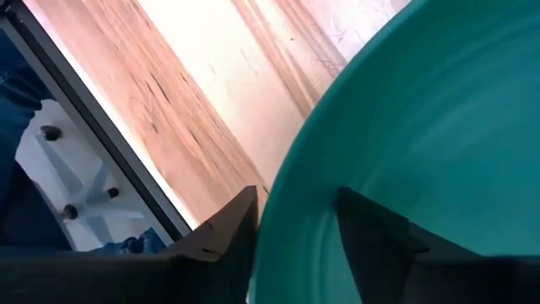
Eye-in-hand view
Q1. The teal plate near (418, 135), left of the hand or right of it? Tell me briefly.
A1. Right.

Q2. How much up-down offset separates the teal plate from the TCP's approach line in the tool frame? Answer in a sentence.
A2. Move 1 inch up.

